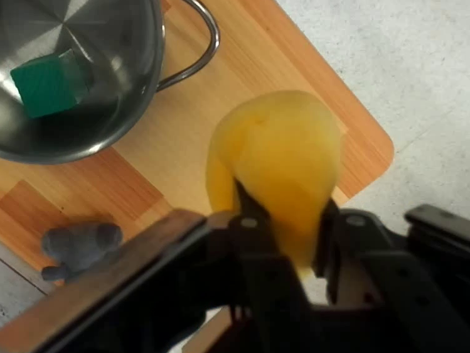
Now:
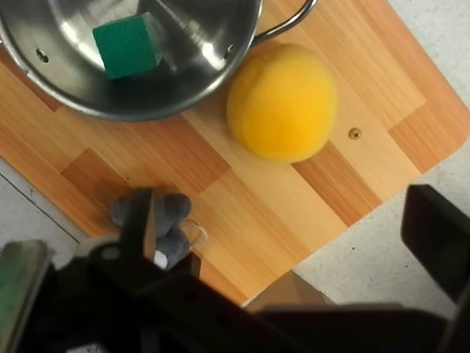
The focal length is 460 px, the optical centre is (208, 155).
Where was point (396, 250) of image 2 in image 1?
hidden
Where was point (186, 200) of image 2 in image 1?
[116, 230]
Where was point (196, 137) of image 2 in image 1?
[128, 167]
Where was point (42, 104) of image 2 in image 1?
out of view
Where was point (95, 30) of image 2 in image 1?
[14, 71]
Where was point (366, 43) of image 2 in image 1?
[288, 75]
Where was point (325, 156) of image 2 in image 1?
hidden
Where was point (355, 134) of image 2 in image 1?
hidden
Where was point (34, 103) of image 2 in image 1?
out of view
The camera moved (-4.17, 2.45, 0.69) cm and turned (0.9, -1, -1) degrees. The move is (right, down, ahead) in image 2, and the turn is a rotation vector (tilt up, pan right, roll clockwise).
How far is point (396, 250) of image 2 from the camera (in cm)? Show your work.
Same point in image 1: hidden, so can't triangulate
Depth ≈ 99.9 cm
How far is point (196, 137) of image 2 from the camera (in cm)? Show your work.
Same point in image 1: (128, 167)
Lens distortion: small
Without the rotation = (128, 167) rotated by (-0.9, 1, 1) degrees = (136, 173)
Parallax in x = 136 - 196 = -60 px
Pixels from centre = 136 - 208 = -72 px
Depth = (focal length * move right - pixels from centre * move ahead) / parallax = (460 * (-4.17) - (-72) * 0.69) / (-60) = (-1918.2 - (-49.68)) / (-60) = -1868.52 / (-60) = 31.1 cm
